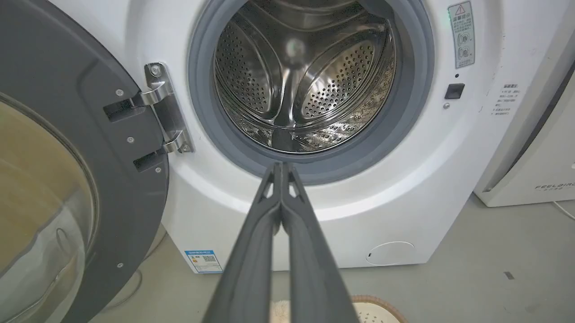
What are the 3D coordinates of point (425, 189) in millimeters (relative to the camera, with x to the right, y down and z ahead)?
(255, 60, 393)

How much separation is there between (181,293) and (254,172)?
43.6 centimetres

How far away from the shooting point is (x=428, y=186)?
1.271 feet

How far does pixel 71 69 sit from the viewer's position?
0.20 meters

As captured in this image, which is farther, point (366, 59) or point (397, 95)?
point (366, 59)

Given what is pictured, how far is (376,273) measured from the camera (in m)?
0.57

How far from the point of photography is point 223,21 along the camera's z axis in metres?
0.26

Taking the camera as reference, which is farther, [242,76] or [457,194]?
[242,76]

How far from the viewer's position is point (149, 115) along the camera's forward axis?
28.2 cm

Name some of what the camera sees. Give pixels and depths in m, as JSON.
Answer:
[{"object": "washing machine", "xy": [216, 202], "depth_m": 0.412}]

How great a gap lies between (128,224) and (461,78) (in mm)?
509

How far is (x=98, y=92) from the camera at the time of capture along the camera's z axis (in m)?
0.23

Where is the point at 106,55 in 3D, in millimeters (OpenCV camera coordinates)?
(-194, -110, 232)

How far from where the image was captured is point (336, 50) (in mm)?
627

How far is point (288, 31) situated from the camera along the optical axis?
1.934 ft

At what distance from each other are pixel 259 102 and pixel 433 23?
0.53m

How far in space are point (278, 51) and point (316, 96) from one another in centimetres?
18.0
